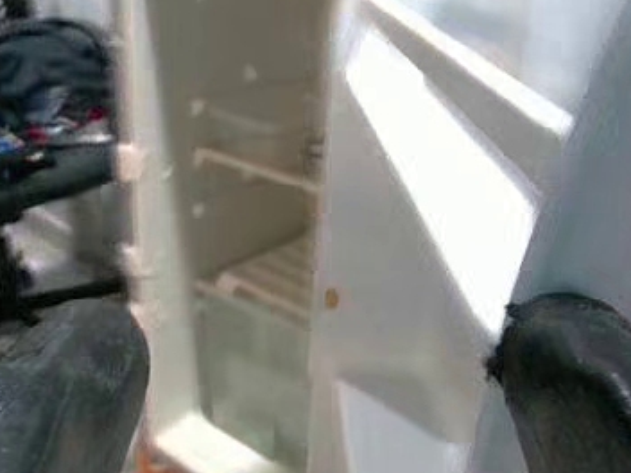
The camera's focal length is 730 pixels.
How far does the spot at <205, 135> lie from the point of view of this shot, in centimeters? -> 84.2 centimeters
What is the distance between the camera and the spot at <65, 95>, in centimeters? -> 133.9 centimeters
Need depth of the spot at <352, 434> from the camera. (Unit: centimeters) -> 43.9 centimeters
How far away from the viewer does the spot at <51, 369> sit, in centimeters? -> 7.2 centimeters
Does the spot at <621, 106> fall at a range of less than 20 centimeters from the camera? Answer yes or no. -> yes
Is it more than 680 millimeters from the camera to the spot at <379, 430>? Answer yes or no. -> no
